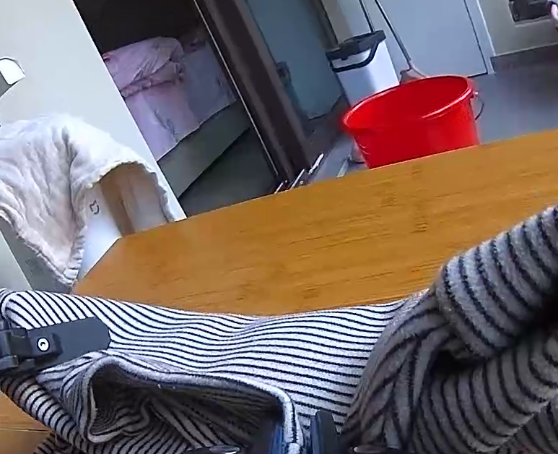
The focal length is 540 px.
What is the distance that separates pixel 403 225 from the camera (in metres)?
0.342

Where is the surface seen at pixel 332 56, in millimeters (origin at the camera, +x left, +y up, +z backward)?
(-200, 662, -2010)

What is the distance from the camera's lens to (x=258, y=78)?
1767 millimetres

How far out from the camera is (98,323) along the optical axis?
0.235 meters

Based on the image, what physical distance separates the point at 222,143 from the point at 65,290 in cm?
206.7

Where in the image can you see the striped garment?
(520,328)

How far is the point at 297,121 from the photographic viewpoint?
187.5 centimetres

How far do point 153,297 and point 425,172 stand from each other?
0.227m

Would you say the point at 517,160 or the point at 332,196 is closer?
the point at 517,160

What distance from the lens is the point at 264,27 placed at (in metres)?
2.369

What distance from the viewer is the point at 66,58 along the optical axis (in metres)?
0.916

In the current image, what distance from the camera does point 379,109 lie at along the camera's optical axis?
1375mm

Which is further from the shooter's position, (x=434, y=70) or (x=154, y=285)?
(x=434, y=70)

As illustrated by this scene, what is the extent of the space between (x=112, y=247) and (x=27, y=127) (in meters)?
0.171

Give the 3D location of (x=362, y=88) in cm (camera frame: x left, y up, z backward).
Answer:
(-31.1, 52.8, -198.8)

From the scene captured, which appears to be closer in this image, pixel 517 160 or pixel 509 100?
pixel 517 160

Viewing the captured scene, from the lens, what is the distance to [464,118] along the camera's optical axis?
117.5 centimetres

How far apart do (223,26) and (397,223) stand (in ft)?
4.967
